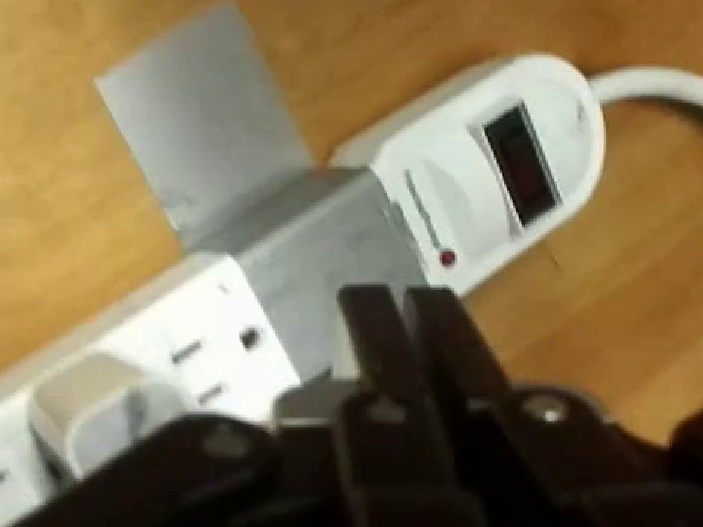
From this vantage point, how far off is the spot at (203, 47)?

29.5 centimeters

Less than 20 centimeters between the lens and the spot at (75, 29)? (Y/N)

N

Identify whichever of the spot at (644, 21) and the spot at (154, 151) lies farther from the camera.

the spot at (644, 21)

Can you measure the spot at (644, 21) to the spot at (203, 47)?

16.4 centimeters

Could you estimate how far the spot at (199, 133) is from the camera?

29.4 centimeters

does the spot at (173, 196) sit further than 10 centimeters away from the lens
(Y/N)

Y

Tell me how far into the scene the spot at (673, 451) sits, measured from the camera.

12.9 centimeters

